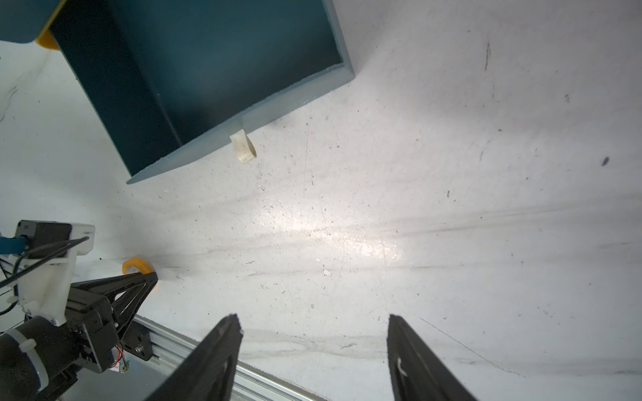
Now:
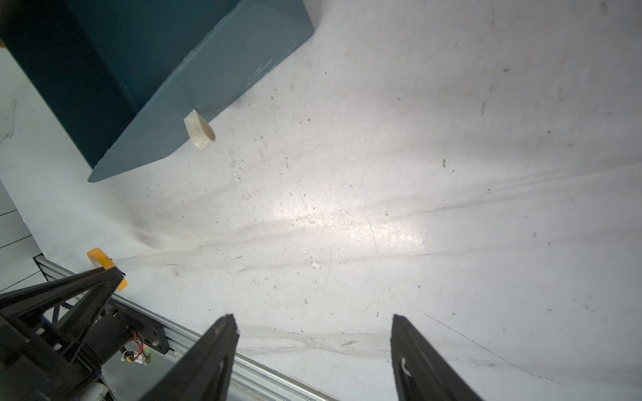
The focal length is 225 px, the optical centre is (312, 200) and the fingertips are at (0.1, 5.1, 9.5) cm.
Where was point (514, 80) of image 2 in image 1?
[505, 137]
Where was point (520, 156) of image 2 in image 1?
[505, 194]
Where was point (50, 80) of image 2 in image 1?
[96, 86]
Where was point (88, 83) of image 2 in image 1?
[128, 90]
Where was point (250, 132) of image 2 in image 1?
[281, 150]
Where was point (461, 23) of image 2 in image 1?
[470, 91]
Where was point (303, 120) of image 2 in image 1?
[333, 146]
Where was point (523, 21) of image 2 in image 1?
[515, 98]
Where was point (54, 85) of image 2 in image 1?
[100, 91]
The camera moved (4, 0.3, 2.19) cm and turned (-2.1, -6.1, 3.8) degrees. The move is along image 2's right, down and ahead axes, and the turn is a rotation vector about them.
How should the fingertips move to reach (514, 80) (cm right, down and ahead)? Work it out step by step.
Same point in image 1: (505, 137)
Lens distortion: small
Corrected for the turn = (505, 137) rotated by (2.1, 6.1, -3.8) degrees = (548, 106)
Shift in x = 548 - 514 = 34 px
Pixels from centre = 548 - 312 = 236 px
Depth = (focal length * move right - pixels from centre * move ahead) / shift = (225 * 4 - 236 * 2.19) / 34 = (900 - 516.84) / 34 = 383.16 / 34 = 11.3 cm
Right of the camera ~ 10.2 cm
Down from the camera ~ -5.7 cm
From the fingertips = (right, down, depth) - fingertips = (10.2, -5.7, 11.3) - (0.1, 5.1, 9.5) = (10.1, -10.8, 1.8) cm
Is that point where the fingertips would close? no
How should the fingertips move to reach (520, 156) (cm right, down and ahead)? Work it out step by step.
Same point in image 1: (505, 194)
Lens distortion: small
Corrected for the turn = (505, 194) rotated by (2.1, 6.1, -3.8) degrees = (550, 170)
Shift in x = 550 - 520 = 30 px
Pixels from centre = 550 - 312 = 238 px
Depth = (focal length * move right - pixels from centre * move ahead) / shift = (225 * 4 - 238 * 2.19) / 30 = (900 - 521.22) / 30 = 378.78 / 30 = 12.6 cm
Right of the camera ~ 11.7 cm
Down from the camera ~ -2.3 cm
From the fingertips = (right, down, depth) - fingertips = (11.7, -2.3, 12.6) - (0.1, 5.1, 9.5) = (11.6, -7.4, 3.1) cm
Is that point where the fingertips would close? no
